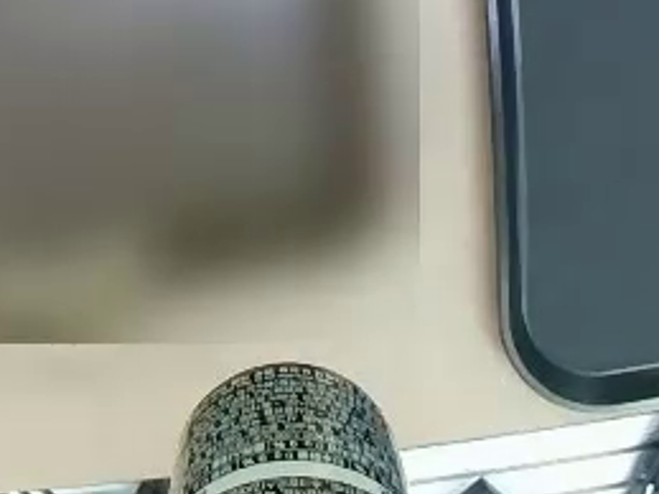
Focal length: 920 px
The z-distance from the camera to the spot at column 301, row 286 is 0.41m.
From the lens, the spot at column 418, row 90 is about 0.39m away.
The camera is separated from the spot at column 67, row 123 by 0.37m.
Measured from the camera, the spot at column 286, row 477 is 0.17m away.
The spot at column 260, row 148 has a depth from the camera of 0.38m.
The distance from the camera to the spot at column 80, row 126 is 0.37m.
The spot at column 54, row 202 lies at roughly 0.38m from the camera.
